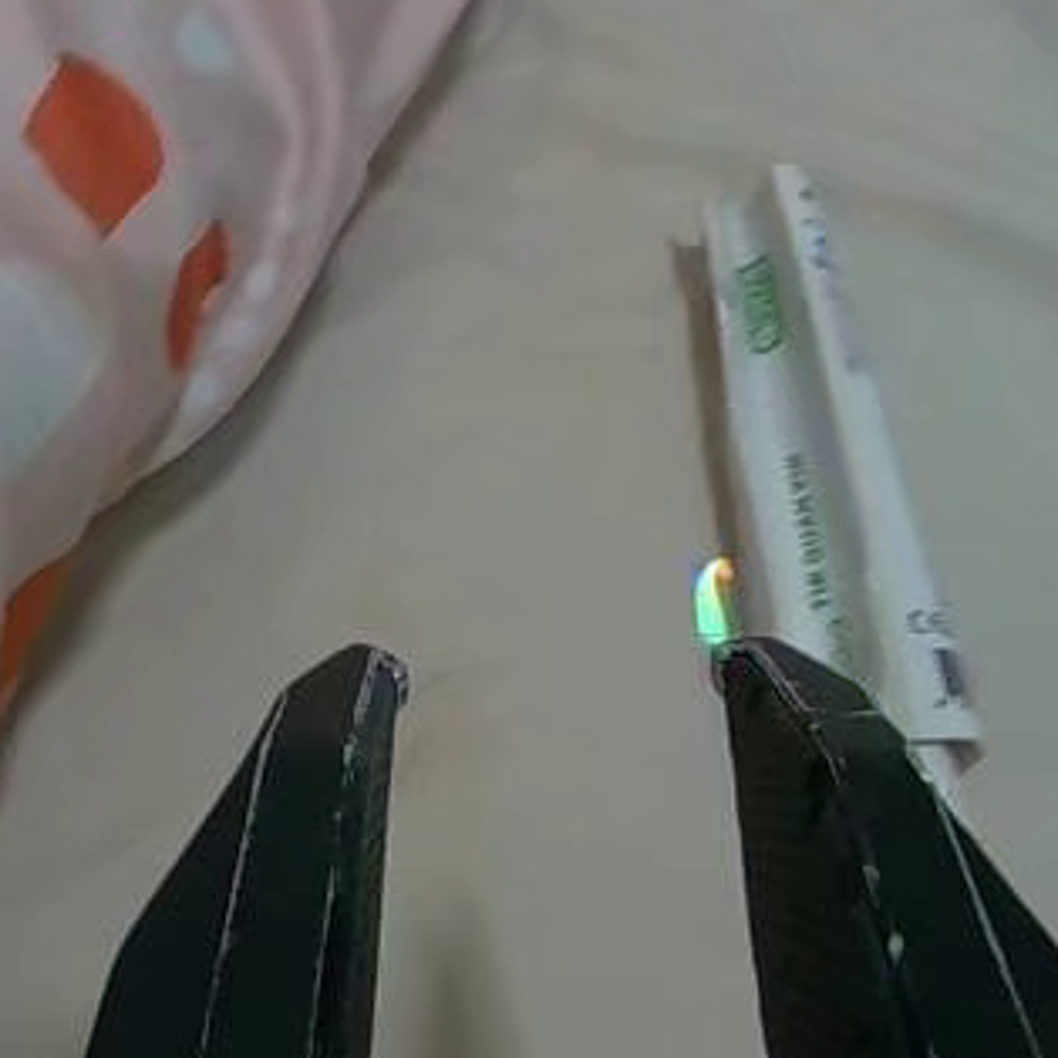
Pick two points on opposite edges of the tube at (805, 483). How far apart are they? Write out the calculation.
True size ≈ 3.1 cm
Endpoints: (731, 507), (898, 454)
Apparent size = sqrt((898 - 731)^2 + (507 - 454)^2) = 175 px
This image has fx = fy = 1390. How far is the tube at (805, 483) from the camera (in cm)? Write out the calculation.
Distance = focal length * true size / apparent size = 1390 * 3.1 / 175 = 24.6 cm
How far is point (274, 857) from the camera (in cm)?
8.1
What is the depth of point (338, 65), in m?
0.243
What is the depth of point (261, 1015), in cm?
7.0
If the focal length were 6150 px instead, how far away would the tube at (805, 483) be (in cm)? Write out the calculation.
Distance = focal length * true size / apparent size = 6150 * 3.1 / 175 = 108.9 cm
